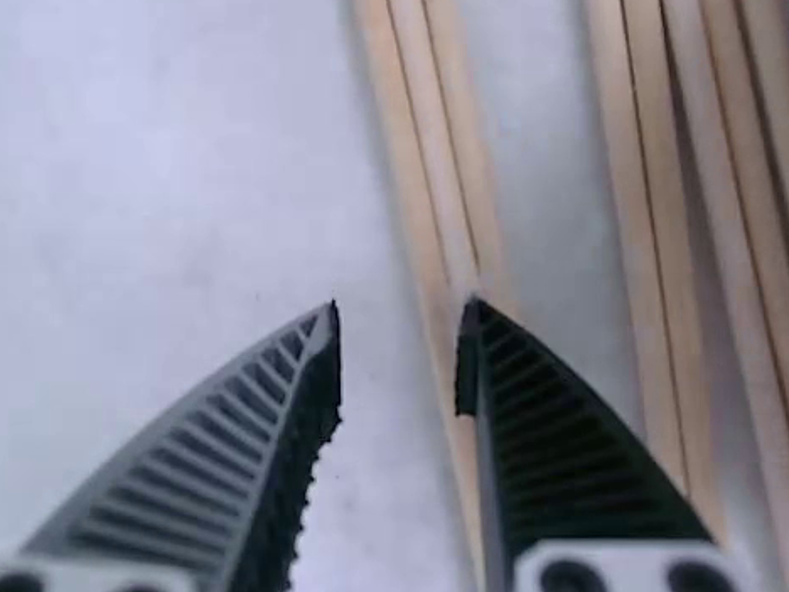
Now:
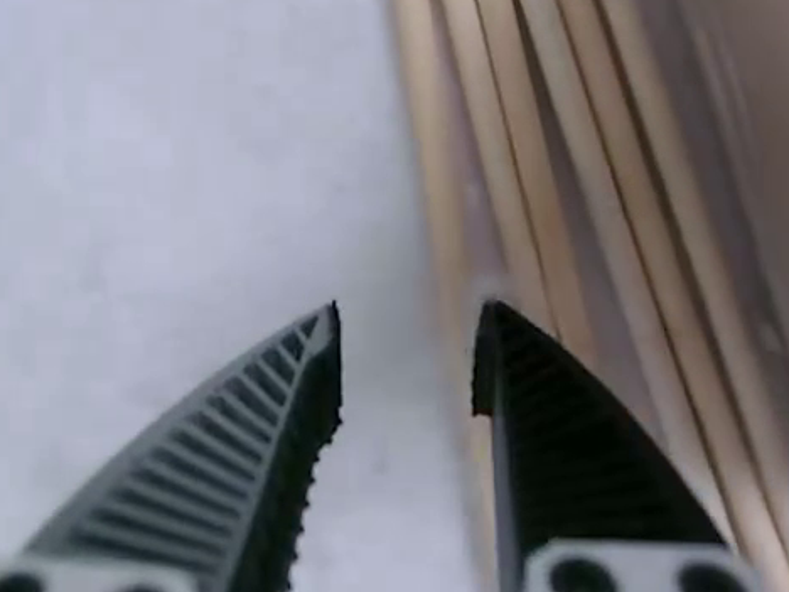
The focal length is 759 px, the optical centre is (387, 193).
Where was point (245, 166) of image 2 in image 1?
[374, 172]
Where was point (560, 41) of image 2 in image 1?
[707, 82]
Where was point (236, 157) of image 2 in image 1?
[366, 162]
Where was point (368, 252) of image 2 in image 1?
[487, 269]
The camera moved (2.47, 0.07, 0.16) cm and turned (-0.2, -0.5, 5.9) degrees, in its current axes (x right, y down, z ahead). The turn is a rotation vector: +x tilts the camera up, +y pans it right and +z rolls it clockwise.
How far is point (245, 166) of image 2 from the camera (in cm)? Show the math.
Same point in image 1: (374, 172)
Lens distortion: small
Corrected for the turn = (374, 172) rotated by (0.2, 0.5, -5.9) degrees = (378, 170)
Parallax in x = 378 − 245 = 133 px
Pixels from centre = 378 − 387 = -9 px
Depth = (focal length × move right − pixels from centre × move ahead) ÷ parallax = (759 × 2.47 − (-9) × 0.16) ÷ 133 = (1874.73 − (-1.44)) ÷ 133 = 1876.17 ÷ 133 = 14.1 cm
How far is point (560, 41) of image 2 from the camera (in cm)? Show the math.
Same point in image 1: (707, 82)
Lens distortion: small
Corrected for the turn = (707, 82) rotated by (0.2, 0.5, -5.9) degrees = (702, 46)
Parallax in x = 702 − 560 = 142 px
Pixels from centre = 702 − 387 = 315 px
Depth = (focal length × move right − pixels from centre × move ahead) ÷ parallax = (759 × 2.47 − 315 × 0.16) ÷ 142 = (1874.73 − 50.4) ÷ 142 = 1824.33 ÷ 142 = 12.8 cm
